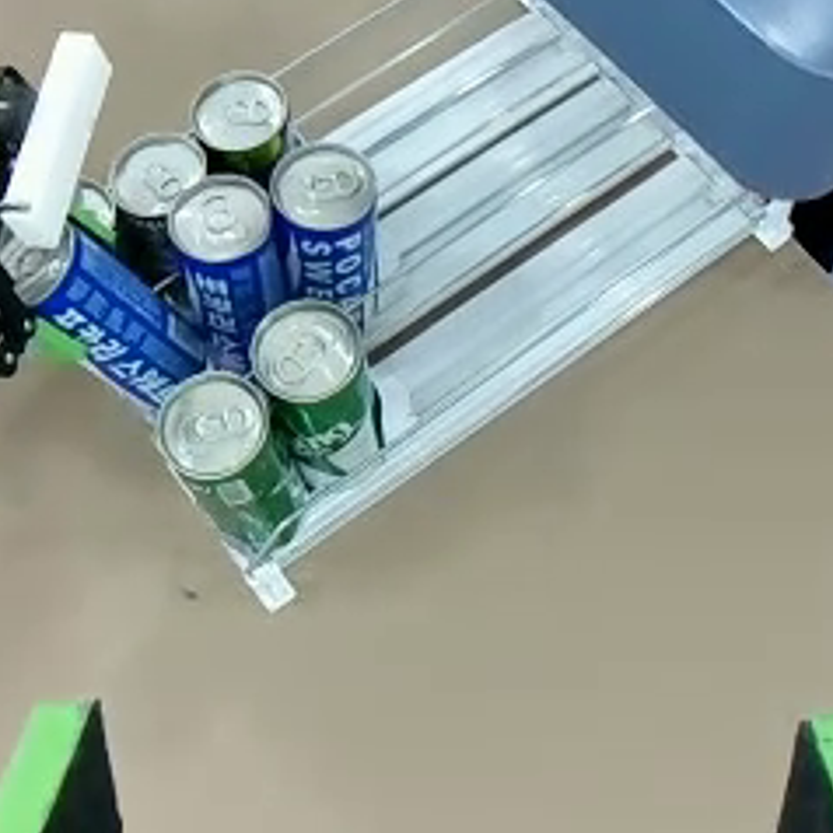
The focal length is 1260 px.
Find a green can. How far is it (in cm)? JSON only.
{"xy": [215, 425], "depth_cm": 56.1}
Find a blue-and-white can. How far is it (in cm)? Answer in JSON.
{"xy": [225, 218], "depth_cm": 60.2}
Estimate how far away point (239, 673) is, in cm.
65.8
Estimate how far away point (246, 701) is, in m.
0.651
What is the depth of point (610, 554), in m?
0.670
